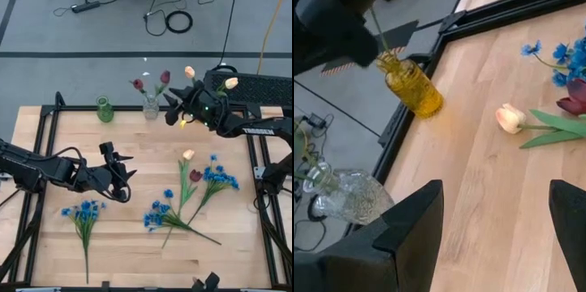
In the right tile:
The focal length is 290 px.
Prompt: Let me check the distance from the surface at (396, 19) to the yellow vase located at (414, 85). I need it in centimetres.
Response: 332 cm.

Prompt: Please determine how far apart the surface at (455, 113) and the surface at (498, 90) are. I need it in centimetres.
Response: 9 cm.

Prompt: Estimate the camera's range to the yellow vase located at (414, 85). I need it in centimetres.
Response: 51 cm.

